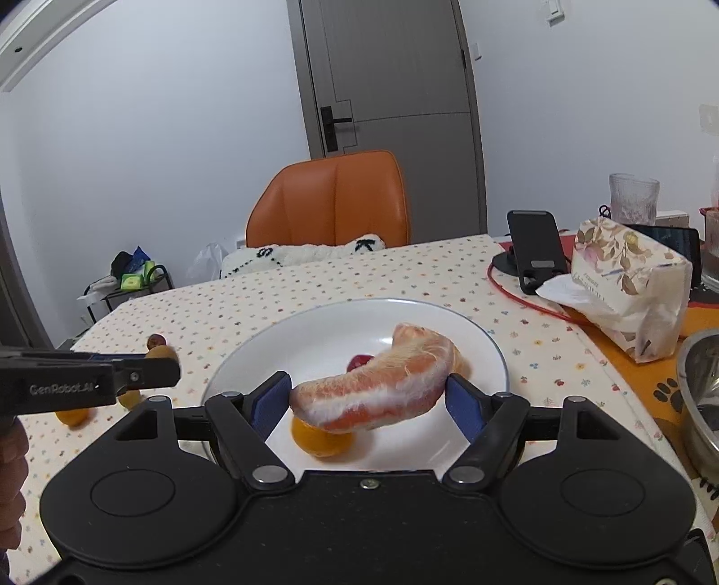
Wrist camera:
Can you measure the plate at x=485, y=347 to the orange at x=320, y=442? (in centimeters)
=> 12.3
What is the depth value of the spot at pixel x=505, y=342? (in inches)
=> 10.7
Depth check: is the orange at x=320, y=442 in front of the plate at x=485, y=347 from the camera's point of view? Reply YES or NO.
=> YES
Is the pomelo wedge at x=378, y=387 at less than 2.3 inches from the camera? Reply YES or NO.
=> NO
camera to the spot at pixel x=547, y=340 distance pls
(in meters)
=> 0.260
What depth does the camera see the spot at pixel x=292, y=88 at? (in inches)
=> 54.9
